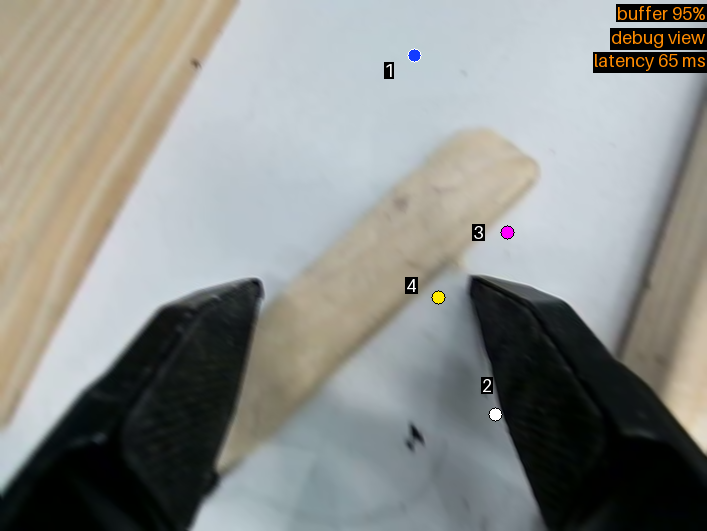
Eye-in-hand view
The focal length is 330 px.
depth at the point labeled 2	0.088 metres.
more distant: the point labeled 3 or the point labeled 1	The point labeled 1.
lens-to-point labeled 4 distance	0.100 metres.
